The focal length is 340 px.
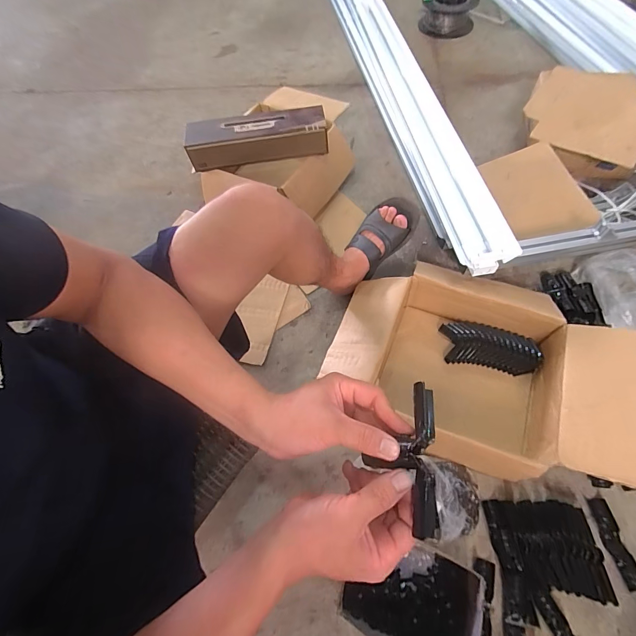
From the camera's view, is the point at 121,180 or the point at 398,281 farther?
the point at 121,180

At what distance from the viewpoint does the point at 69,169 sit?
1.30 meters

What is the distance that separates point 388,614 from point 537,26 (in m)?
1.99

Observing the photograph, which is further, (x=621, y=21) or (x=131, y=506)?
(x=621, y=21)

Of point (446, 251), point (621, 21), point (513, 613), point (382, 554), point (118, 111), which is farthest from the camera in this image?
point (118, 111)

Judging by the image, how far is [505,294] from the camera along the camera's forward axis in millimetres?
723

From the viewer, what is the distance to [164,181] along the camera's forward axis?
115.9cm

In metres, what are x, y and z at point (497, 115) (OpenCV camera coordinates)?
(0.643, -0.730, 1.155)

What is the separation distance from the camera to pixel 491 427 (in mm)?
703

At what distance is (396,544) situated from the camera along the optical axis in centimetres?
31.6

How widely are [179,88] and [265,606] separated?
179.7 cm

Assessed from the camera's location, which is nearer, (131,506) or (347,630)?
(131,506)

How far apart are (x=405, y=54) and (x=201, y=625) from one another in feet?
4.82

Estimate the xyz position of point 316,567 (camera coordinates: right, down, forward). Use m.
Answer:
(-0.001, 0.201, 0.298)

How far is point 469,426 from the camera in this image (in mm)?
712

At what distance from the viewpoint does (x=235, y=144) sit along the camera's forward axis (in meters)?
0.89

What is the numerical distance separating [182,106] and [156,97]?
0.18 meters

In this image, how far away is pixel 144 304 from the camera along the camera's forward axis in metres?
0.37

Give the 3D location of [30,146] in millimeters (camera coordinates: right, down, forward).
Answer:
(-1201, -724, 1406)

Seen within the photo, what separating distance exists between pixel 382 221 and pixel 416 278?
14.9 cm

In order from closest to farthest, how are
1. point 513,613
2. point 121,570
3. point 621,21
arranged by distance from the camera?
point 121,570 → point 513,613 → point 621,21

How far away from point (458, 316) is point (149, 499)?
67.9 cm

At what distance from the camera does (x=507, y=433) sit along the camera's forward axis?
0.69 meters
